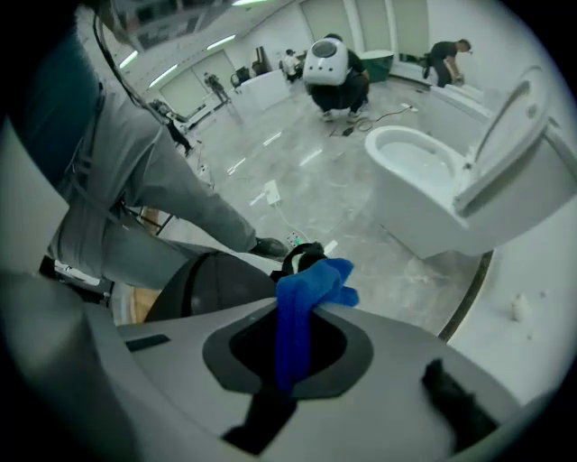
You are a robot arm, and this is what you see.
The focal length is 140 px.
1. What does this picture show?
It is a fisheye view of a bright room with a shiny grey floor, with a white toilet on the right, a blue cloth in the foreground and several people around the room.
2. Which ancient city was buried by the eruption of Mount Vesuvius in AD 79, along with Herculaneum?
The city was Pompeii.
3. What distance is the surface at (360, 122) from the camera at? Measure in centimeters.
Somewhere near 142.1 centimetres.
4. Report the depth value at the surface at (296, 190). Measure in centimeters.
It's roughly 129.7 centimetres from the lens.
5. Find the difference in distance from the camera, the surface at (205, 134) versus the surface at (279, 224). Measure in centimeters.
That's about 109.5 centimetres.
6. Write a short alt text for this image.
Wide-angle robot camera view of a blue cloth near a white toilet in a busy indoor space.
